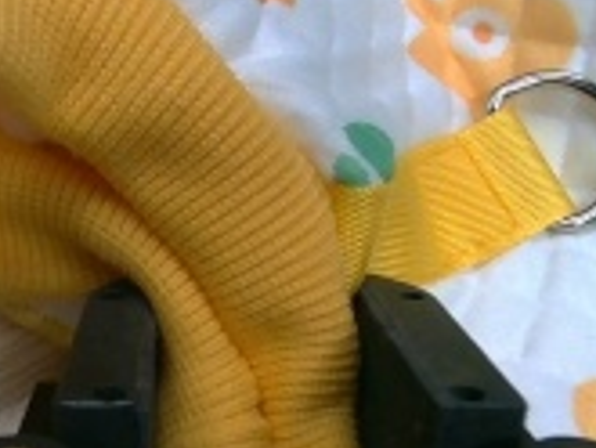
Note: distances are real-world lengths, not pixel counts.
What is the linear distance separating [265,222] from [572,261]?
0.062 metres

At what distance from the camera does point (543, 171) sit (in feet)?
0.415

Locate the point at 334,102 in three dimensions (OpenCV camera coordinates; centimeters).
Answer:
(0.4, -1.3, 9.0)

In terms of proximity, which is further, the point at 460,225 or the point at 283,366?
the point at 460,225

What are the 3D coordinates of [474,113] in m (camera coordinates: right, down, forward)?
(0.027, -0.017, 0.129)

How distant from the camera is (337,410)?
9.0cm

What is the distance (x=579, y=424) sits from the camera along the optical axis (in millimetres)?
107

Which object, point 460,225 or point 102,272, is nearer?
point 102,272

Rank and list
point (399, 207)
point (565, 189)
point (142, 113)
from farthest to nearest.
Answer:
point (565, 189) → point (399, 207) → point (142, 113)

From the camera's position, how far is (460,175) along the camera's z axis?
0.404 ft

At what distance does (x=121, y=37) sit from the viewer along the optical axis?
73mm

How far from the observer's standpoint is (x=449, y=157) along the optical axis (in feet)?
0.405

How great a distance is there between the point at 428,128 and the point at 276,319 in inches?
2.09

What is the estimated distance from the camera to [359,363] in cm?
9.0

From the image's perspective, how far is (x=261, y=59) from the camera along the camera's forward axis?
85mm

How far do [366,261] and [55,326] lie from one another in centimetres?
4.3

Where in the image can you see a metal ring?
(561, 142)
